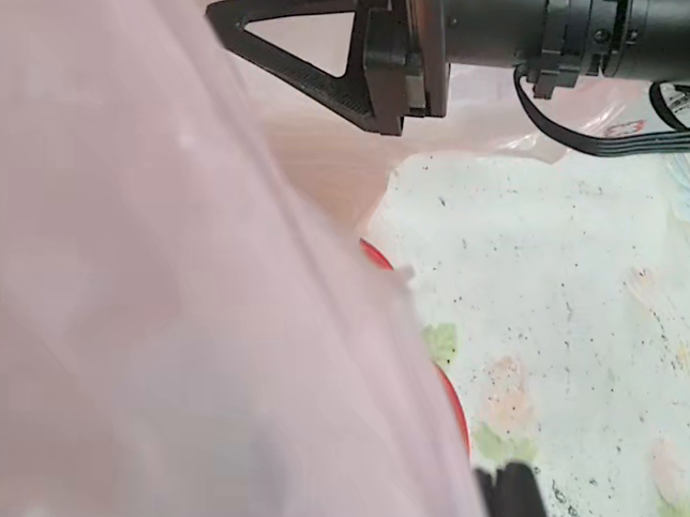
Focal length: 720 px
Identify the one closer to the camera: the spot at pixel (470, 19) or the spot at pixel (647, 390). Answer: The spot at pixel (470, 19).
Work out how far the spot at pixel (524, 431) is from the camera's viewpoint. Answer: Approximately 48.9 centimetres.
The spot at pixel (661, 110) and the spot at pixel (648, 371): which of them is farther from the lens? Answer: The spot at pixel (648, 371).
The spot at pixel (548, 271) is it farther from camera than the spot at pixel (676, 93)? (Y/N) Answer: Y.
How distant is the spot at pixel (648, 371) from the spot at pixel (676, 93)? Answer: Approximately 36.7 centimetres.
